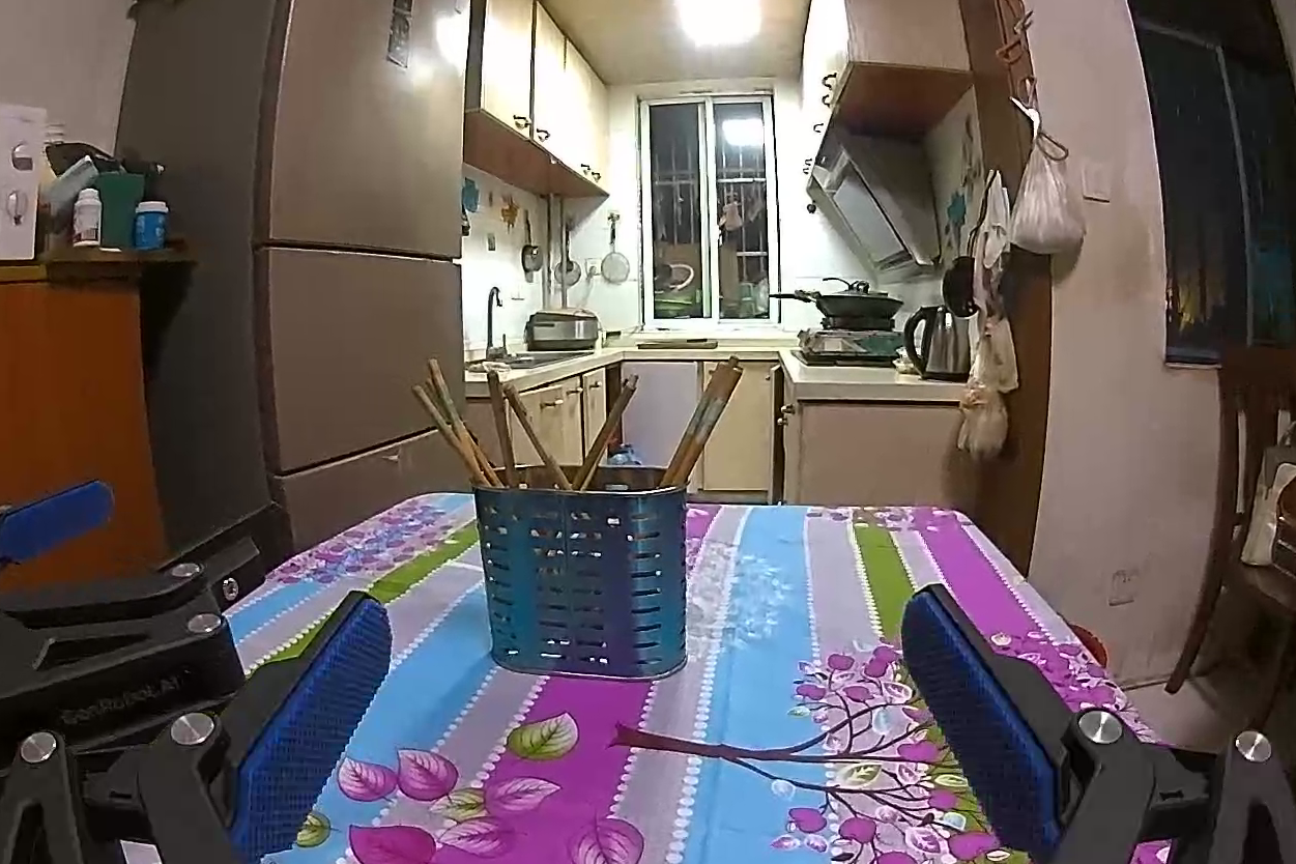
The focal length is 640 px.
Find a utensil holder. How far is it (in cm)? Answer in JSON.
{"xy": [584, 571], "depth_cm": 41.6}
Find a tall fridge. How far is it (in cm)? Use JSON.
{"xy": [296, 70], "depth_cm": 78.9}
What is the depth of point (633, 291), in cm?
356.7
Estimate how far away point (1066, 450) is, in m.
1.231
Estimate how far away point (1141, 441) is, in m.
1.191
